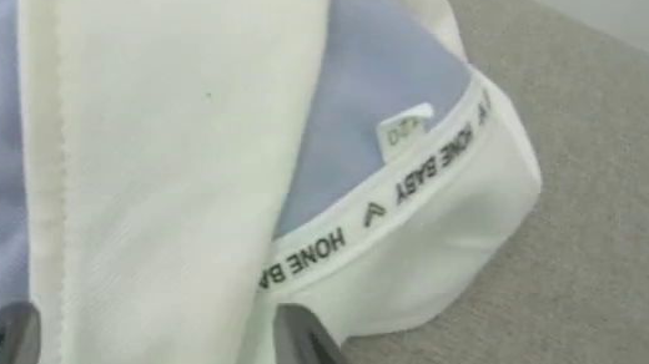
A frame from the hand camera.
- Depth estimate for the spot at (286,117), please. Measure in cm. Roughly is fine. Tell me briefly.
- Somewhere near 12 cm.
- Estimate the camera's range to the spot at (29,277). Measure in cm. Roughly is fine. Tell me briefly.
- It's about 11 cm away.
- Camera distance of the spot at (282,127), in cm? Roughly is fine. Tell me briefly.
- The camera is 12 cm from the spot at (282,127).
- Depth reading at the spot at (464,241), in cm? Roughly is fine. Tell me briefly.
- Depth: 16 cm.
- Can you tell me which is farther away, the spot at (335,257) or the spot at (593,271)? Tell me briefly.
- The spot at (593,271) lies farther out.
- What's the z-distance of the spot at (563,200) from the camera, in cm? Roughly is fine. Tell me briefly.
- I'd say 21 cm.
